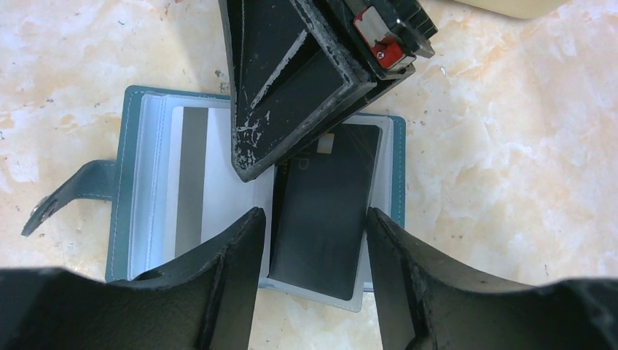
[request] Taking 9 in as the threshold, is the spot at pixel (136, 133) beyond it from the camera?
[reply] no
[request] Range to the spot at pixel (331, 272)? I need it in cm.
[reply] about 16 cm
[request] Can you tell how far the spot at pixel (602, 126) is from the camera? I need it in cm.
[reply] about 23 cm
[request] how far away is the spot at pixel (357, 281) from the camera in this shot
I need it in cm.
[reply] about 16 cm
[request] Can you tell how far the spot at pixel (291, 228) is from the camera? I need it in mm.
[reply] about 162 mm
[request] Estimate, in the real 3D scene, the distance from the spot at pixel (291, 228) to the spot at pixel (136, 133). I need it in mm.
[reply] about 94 mm
